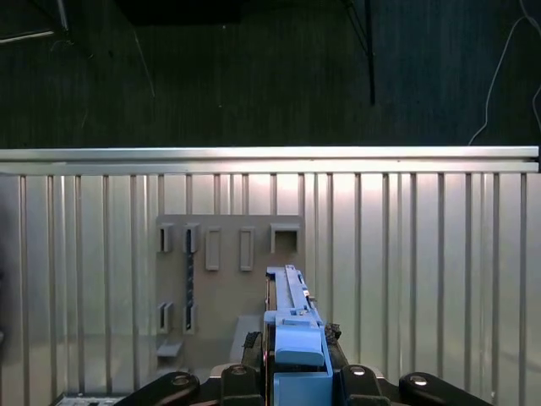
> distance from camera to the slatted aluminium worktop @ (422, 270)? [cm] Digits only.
47.5
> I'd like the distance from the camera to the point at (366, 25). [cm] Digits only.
116.0
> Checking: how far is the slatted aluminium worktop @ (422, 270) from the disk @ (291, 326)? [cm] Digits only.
40.2
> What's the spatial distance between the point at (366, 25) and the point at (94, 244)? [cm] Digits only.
113.5
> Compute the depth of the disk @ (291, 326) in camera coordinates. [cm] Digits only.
13.3
